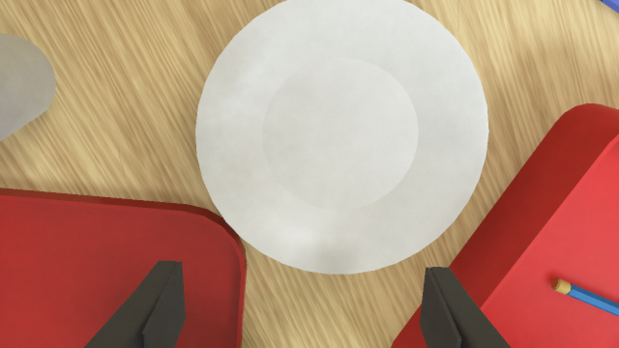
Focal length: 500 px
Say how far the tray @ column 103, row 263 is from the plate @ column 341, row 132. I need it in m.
~0.164 m
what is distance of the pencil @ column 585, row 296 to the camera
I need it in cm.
Close to 30.8 cm.
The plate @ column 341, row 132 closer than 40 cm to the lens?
Yes
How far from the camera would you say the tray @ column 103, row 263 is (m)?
0.305 m from the camera.
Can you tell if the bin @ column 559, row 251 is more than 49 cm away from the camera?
No
